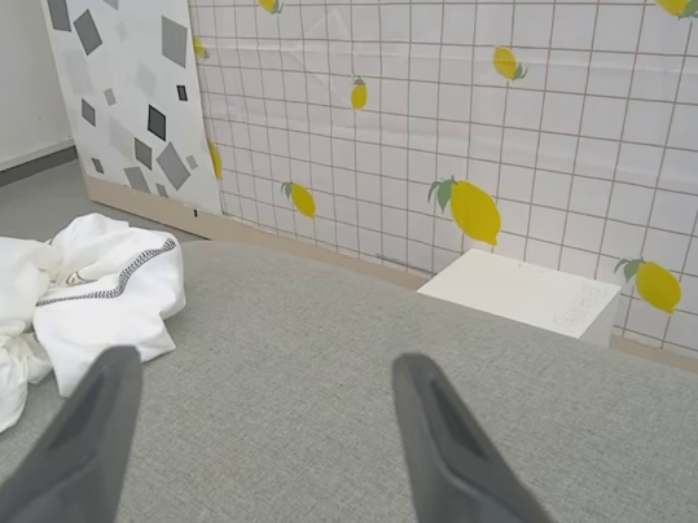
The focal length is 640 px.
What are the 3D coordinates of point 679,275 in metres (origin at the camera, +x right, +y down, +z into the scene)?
(0.407, 0.019, 0.868)

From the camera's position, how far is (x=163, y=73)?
50.69 inches

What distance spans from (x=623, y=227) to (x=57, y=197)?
4.895ft

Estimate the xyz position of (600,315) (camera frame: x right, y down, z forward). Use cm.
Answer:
(31.3, 7.0, 86.1)

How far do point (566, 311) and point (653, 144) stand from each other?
221mm

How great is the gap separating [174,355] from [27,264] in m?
0.133

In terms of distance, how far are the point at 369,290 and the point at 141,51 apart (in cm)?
102.5

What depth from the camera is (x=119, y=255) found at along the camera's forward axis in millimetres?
447

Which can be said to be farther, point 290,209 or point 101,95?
point 101,95

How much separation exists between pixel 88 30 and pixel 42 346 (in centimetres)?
121.4

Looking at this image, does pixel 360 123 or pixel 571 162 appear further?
pixel 360 123

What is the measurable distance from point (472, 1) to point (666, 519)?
2.426 feet

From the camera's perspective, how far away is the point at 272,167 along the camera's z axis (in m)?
1.217

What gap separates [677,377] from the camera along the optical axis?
1.340 feet

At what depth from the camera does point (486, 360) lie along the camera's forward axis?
0.412m

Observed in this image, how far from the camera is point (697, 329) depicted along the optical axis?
0.880 m

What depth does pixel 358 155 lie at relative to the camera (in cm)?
108.8

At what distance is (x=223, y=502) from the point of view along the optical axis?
0.299 metres

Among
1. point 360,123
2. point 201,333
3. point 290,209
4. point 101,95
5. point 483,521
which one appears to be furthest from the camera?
point 101,95

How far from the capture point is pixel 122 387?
9.6 cm

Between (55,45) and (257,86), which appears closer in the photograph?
(257,86)

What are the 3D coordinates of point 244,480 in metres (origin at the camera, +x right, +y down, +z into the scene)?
(-0.052, 0.111, 0.312)

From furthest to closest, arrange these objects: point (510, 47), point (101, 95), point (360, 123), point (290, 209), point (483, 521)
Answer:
point (101, 95) → point (290, 209) → point (360, 123) → point (510, 47) → point (483, 521)
